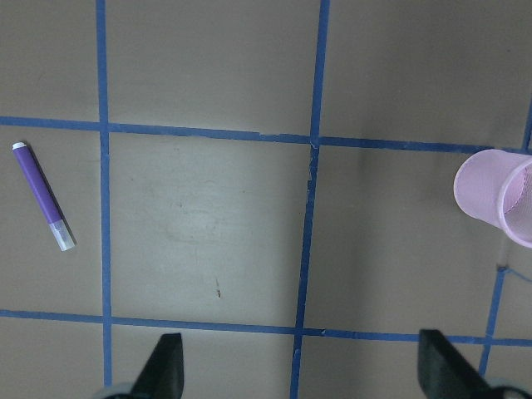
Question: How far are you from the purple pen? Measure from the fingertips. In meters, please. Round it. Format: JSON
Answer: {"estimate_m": 0.40}

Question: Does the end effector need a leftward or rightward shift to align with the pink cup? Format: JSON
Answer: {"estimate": "right"}

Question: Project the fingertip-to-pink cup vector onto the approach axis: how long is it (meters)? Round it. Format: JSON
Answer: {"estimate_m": 0.20}

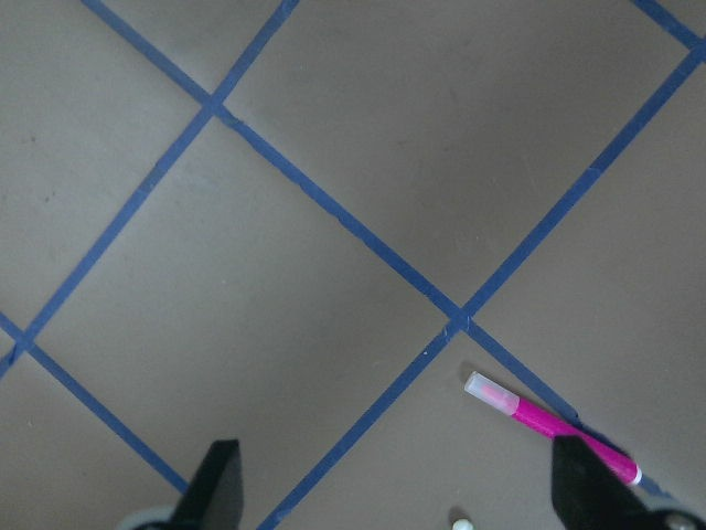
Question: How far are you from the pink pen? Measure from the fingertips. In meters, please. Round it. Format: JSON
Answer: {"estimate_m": 0.24}

